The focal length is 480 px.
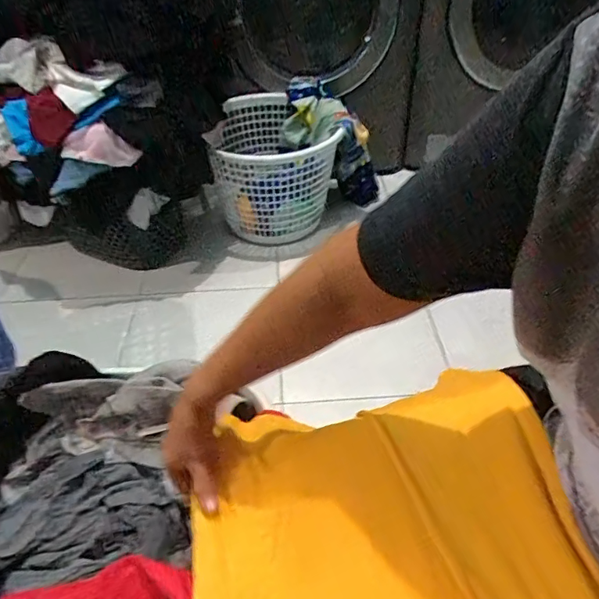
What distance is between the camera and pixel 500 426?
0.42 m

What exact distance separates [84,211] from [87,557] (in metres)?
0.90

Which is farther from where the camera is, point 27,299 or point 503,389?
point 27,299

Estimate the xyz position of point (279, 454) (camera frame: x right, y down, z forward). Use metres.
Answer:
(-0.020, 0.156, 0.483)

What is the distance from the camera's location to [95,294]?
130.7 centimetres

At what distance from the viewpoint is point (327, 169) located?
4.562ft

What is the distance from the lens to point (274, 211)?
4.581ft

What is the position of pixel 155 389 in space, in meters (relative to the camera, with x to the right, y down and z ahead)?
(-0.185, 0.116, 0.616)

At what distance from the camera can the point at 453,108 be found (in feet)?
5.61

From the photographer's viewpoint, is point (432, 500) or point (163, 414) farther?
point (163, 414)

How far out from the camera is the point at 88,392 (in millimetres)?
625

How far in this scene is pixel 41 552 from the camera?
547mm

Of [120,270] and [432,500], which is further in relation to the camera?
[120,270]

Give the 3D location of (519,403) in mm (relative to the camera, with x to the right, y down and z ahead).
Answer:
(196, 93, 427)

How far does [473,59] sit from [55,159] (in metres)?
1.25

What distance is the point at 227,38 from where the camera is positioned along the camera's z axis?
1244 millimetres

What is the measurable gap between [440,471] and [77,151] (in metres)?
1.00

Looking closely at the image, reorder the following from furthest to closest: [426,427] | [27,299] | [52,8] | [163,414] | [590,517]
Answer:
[27,299] > [52,8] > [163,414] > [426,427] > [590,517]

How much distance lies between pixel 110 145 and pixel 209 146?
0.27m

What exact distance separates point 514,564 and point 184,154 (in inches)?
42.82

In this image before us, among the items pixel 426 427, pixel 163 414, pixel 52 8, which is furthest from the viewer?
pixel 52 8

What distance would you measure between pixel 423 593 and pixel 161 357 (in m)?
0.94

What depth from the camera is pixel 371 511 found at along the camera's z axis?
1.376 ft
